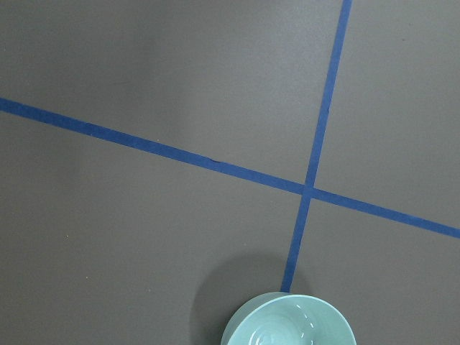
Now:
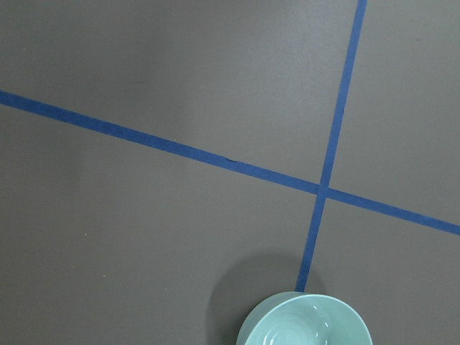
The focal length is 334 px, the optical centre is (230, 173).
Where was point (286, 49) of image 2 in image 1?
[270, 49]
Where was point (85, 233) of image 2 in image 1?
[68, 235]
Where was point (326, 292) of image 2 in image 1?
[312, 292]
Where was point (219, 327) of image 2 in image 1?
[203, 328]
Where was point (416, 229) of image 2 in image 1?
[402, 229]
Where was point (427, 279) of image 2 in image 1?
[413, 278]
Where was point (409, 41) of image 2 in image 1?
[394, 41]
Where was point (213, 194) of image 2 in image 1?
[197, 195]
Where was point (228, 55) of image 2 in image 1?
[211, 56]
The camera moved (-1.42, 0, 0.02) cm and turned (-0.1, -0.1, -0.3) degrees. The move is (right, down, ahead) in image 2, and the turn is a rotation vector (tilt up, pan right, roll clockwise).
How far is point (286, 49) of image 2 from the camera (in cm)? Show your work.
Same point in image 1: (270, 49)
Lens distortion: small
With the camera's turn undone = (270, 49) rotated by (0.1, 0.1, 0.3) degrees = (271, 49)
Disparity in x = 271 − 286 = -15 px
Pixels from centre = 271 − 230 = 41 px
Depth = (focal length × move right − pixels from centre × move ahead) ÷ disparity = (334 × (-1.42) − 41 × 0.02) ÷ (-15) = (-474.28 − 0.82) ÷ (-15) = -475.1 ÷ (-15) = 31.7 cm
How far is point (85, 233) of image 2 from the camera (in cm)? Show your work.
Same point in image 1: (68, 235)
Lens distortion: small
With the camera's turn undone = (68, 235) rotated by (0.1, 0.1, 0.3) degrees = (68, 233)
Disparity in x = 68 − 85 = -17 px
Pixels from centre = 68 − 230 = -162 px
Depth = (focal length × move right − pixels from centre × move ahead) ÷ disparity = (334 × (-1.42) − (-162) × 0.02) ÷ (-17) = (-474.28 − (-3.24)) ÷ (-17) = -471.04 ÷ (-17) = 27.7 cm
